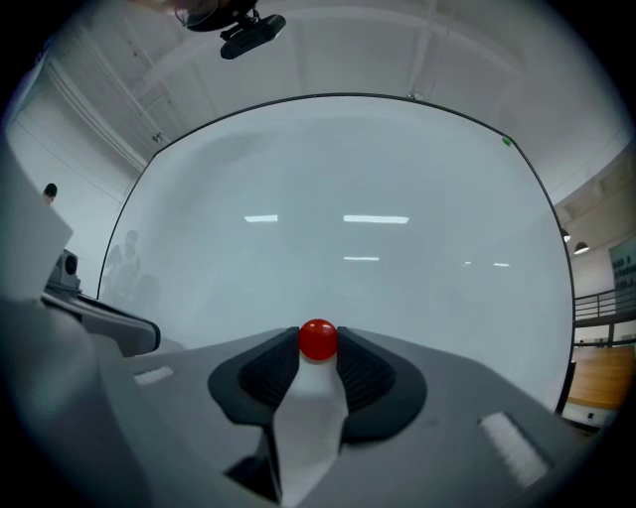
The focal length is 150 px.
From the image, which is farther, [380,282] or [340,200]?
[340,200]

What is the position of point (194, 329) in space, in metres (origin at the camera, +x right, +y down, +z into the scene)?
(-0.129, 0.082, 0.120)

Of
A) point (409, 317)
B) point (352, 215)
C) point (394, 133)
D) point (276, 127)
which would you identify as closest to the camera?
point (409, 317)

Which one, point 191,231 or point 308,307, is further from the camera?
point 191,231

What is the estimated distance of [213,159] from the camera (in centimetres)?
20.5

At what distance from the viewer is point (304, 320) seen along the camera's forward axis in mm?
114

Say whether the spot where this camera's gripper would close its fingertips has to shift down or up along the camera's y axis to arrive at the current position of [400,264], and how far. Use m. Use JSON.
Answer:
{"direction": "up", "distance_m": 0.042}

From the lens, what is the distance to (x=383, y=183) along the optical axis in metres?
0.14

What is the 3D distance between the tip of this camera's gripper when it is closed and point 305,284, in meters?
0.03

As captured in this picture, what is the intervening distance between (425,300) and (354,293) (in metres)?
0.06

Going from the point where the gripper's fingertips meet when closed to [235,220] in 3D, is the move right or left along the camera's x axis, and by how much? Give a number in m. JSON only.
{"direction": "left", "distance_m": 0.086}

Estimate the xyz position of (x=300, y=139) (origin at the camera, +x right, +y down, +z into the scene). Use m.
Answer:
(-0.025, -0.162, 0.185)

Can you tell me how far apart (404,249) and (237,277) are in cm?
15.6

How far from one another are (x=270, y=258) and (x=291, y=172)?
10.6 centimetres

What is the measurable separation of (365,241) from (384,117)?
0.23 m

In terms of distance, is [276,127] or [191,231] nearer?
[191,231]

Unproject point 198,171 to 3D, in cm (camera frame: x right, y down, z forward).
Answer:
(-20.9, -14.1, 20.2)

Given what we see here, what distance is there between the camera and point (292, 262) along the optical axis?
13.0 centimetres

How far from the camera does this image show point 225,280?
132 millimetres

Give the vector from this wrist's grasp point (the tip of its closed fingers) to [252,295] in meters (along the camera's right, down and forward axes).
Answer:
(-0.051, -0.014, 0.018)

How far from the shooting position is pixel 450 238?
11.8cm

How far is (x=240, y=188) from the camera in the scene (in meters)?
0.17

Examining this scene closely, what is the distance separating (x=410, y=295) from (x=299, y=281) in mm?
93

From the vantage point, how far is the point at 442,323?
0.320 ft

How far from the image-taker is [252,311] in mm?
120

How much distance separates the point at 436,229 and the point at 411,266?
0.05m

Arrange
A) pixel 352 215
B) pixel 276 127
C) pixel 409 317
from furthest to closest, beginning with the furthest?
pixel 276 127 → pixel 352 215 → pixel 409 317
